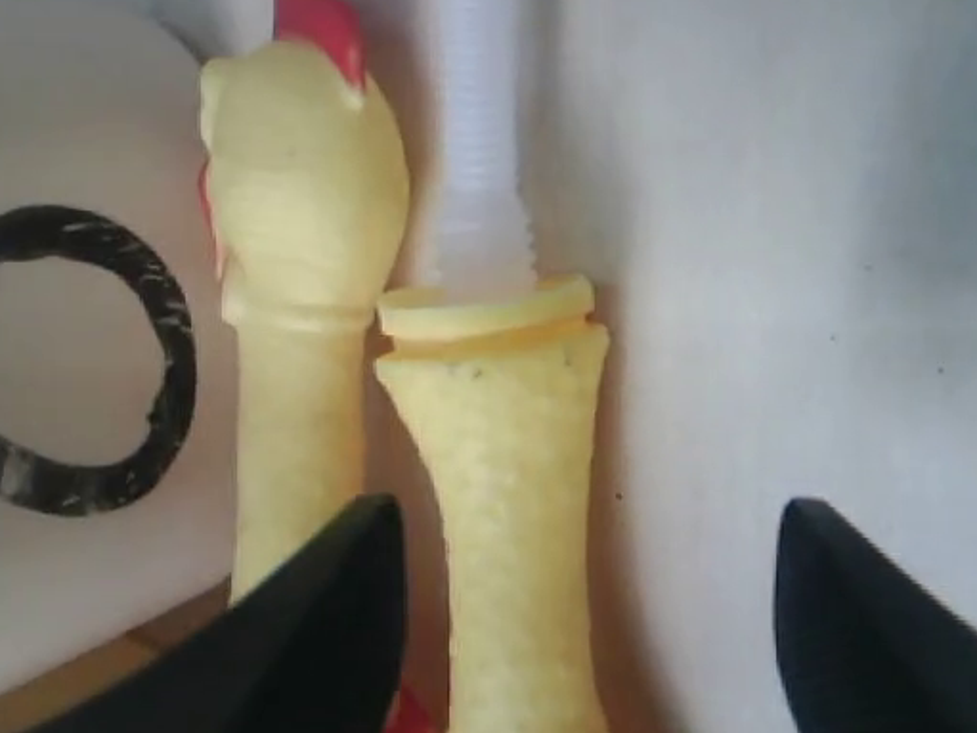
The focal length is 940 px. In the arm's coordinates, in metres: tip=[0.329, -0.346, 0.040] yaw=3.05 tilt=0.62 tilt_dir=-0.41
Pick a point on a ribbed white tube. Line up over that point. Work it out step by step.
Ribbed white tube: pixel (484, 247)
Going straight down, the gripper lands at: (762, 452)
Gap right in the image ≈ -0.044 m
Gap up in the image ≈ 0.034 m
Image right, in the arm's axes = (cos(yaw), sin(yaw)) = (cos(3.05), sin(3.05)) = (-0.996, 0.091)
Image up, in the arm's axes = (-sin(yaw), cos(yaw)) = (-0.091, -0.996)
Move = gap right × image right + gap up × image up = -0.044 × (-0.996, 0.091) + 0.034 × (-0.091, -0.996) = (0.041, -0.038) m
Target = tip + move = (0.329, -0.346) + (0.041, -0.038) = (0.370, -0.384) m
Distance to move = √(0.041² + (-0.038)²) = 0.056 m
Already lined up (within 0.02 m)? 0.056 ≥ 0.02, so no
